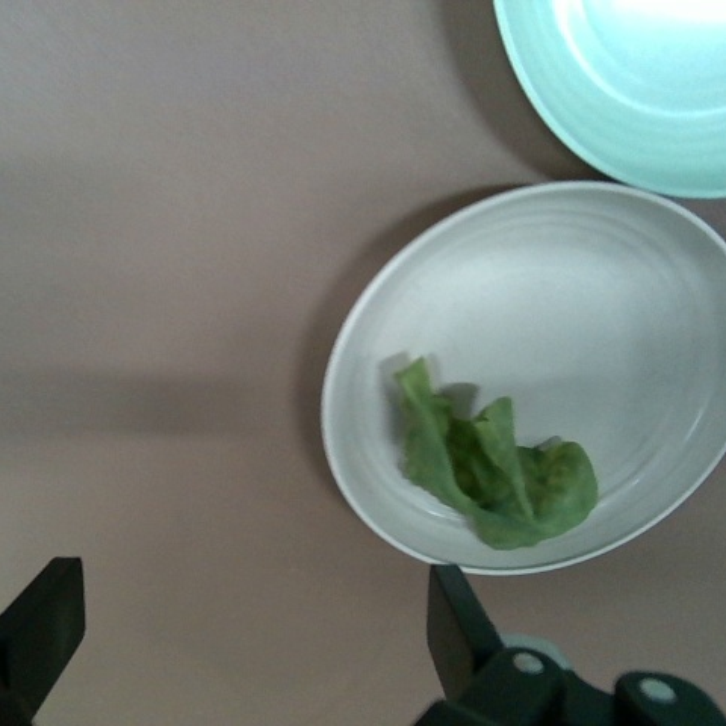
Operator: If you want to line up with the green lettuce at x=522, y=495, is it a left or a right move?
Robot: Right.
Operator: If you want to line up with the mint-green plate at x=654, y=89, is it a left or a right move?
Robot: Right.
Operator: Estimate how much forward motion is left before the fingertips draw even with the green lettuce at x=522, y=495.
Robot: Approx. 9.6 cm.
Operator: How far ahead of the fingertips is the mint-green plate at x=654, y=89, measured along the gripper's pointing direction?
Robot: Approx. 8.1 cm.
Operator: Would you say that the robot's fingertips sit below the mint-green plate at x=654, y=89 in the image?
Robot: Yes.
